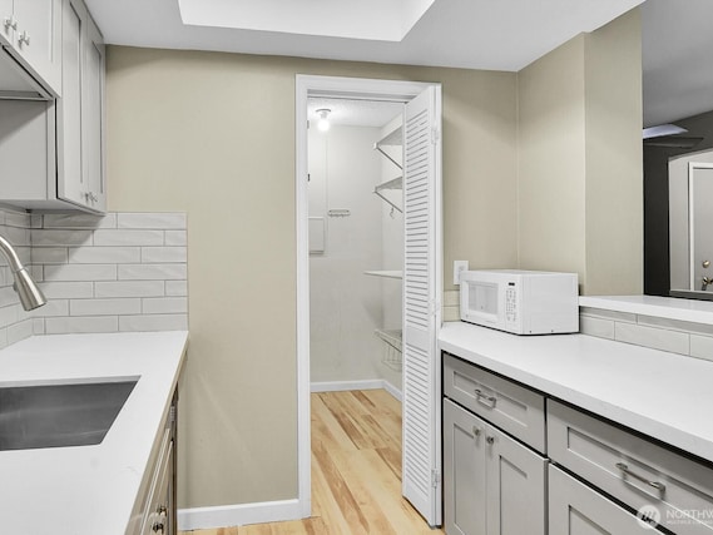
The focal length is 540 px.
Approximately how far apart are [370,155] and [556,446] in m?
3.72

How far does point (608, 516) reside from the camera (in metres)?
1.33

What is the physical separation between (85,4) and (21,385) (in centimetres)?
139

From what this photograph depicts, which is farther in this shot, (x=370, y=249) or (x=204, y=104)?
(x=370, y=249)

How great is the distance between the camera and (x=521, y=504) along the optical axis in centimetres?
170

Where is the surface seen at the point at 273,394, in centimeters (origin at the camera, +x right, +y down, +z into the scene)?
(-39, 60, 253)

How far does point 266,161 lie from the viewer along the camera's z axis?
2.51 metres

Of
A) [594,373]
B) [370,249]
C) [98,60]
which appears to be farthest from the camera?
[370,249]

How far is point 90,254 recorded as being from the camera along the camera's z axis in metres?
2.34

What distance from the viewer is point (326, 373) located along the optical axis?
4.80m

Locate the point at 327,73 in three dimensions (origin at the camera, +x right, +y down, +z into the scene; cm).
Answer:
(-14, -93, 257)

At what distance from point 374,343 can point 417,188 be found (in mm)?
2586

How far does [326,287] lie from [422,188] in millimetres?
2394

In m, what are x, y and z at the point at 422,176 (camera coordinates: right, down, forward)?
(0.31, -0.42, 2.49)

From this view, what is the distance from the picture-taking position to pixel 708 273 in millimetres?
2195

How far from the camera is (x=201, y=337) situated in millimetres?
2459

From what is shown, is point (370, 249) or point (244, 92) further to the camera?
point (370, 249)

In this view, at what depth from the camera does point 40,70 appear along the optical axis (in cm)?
145

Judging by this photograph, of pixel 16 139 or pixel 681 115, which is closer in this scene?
pixel 16 139

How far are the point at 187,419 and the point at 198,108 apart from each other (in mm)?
1417

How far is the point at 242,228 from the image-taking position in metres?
2.49

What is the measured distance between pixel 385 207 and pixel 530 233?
229 cm

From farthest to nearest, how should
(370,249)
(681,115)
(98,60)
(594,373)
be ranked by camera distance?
(370,249) > (681,115) > (98,60) > (594,373)
